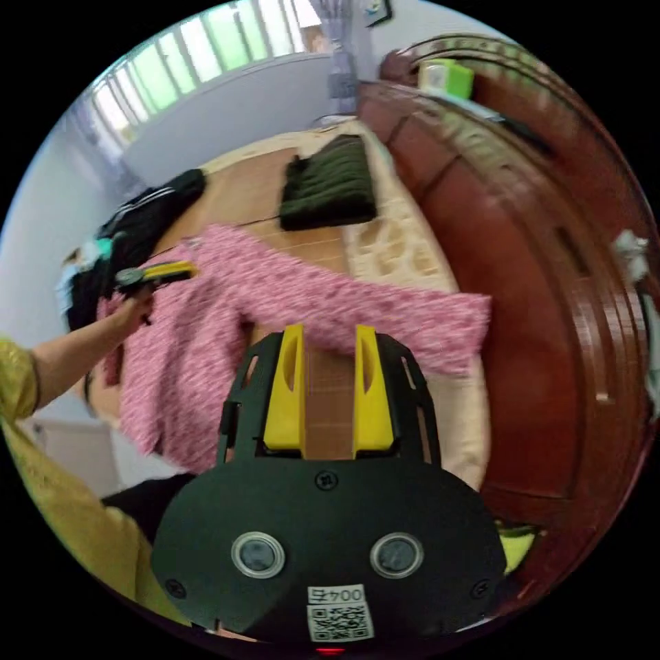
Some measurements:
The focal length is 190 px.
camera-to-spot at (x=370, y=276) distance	15.9 in.
